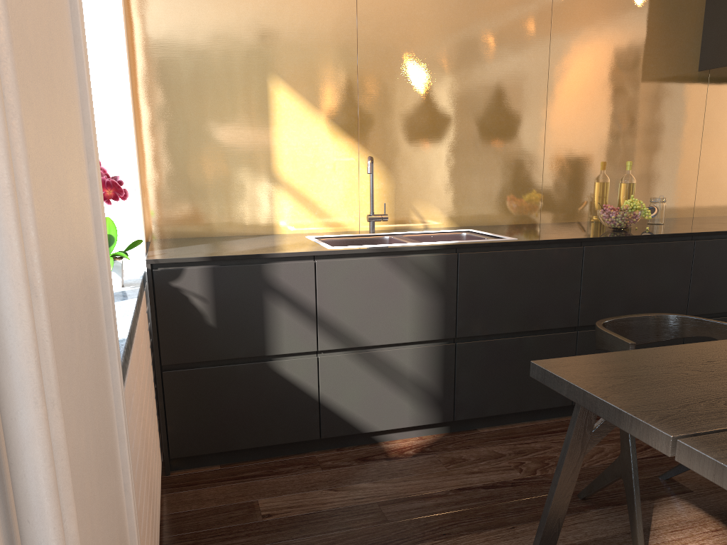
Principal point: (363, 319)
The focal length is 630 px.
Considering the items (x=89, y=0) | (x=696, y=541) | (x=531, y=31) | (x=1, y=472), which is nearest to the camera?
(x=1, y=472)

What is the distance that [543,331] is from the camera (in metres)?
2.94

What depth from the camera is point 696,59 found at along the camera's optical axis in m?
3.63

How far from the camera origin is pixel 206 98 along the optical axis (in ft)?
9.60

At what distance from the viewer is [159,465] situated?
2378mm

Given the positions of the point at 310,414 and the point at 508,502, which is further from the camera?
the point at 310,414

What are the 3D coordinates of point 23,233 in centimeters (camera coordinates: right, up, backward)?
(-25, 6, -46)

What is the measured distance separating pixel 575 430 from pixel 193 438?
152cm

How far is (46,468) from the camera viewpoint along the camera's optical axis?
17.8 inches

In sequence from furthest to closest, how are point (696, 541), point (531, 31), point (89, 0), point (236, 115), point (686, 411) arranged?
point (531, 31)
point (236, 115)
point (89, 0)
point (696, 541)
point (686, 411)

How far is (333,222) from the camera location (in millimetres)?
3233

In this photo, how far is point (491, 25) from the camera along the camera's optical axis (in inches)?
128

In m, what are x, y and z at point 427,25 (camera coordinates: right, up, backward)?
(0.32, 1.47, -3.14)

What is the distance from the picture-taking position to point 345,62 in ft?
10.1

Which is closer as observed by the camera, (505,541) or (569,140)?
(505,541)

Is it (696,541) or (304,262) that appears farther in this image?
(304,262)

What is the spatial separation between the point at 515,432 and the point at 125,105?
217 centimetres

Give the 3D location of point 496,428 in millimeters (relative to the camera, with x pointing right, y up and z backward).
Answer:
(632, -516, -2982)

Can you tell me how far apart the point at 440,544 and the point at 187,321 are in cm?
125

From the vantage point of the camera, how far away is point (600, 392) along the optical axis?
1.52 m

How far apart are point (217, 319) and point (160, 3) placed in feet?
4.85

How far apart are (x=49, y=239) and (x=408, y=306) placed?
2.06 metres

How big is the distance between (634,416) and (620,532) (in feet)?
3.11
